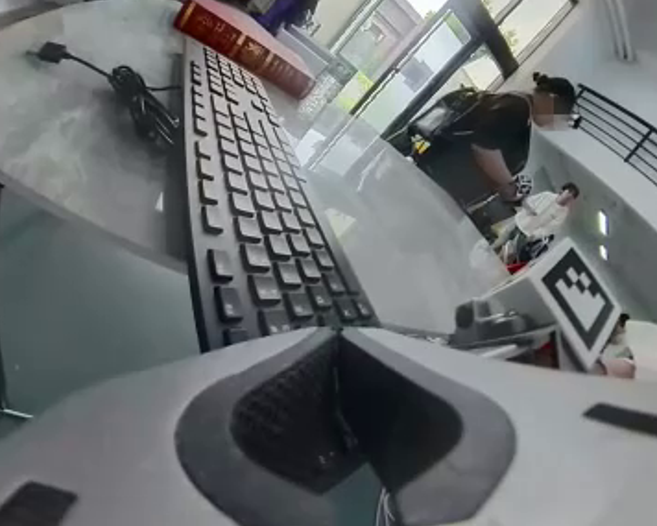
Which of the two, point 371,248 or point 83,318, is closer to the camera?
point 83,318

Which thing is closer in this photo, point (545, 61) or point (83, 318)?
point (83, 318)

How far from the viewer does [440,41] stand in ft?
9.31

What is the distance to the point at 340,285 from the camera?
0.19 metres

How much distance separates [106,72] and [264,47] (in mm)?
319

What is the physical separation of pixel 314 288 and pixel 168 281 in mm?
80

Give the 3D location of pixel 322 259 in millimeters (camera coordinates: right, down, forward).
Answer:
(-4, -2, 192)

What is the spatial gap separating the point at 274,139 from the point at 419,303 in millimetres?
224

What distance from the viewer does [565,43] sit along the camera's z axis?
8.786 ft

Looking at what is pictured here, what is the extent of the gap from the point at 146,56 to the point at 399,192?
473mm

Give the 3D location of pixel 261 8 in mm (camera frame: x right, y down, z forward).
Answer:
(-628, -2205, 1761)

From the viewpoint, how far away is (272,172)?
211mm

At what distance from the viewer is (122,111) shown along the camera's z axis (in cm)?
15.8

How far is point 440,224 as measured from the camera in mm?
596

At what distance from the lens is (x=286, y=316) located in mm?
141

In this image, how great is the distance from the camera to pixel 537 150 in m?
4.21

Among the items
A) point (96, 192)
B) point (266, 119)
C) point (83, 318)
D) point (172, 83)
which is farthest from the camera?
point (266, 119)

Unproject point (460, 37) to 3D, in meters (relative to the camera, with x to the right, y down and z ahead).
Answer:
(1.898, -3.042, 2.824)

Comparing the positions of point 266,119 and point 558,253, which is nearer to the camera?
point 558,253

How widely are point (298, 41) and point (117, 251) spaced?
286.1cm

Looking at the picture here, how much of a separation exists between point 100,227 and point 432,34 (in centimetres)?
424.7

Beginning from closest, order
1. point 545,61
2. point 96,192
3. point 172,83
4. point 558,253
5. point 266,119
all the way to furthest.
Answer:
point 96,192
point 558,253
point 172,83
point 266,119
point 545,61

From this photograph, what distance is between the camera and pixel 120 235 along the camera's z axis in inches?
4.86
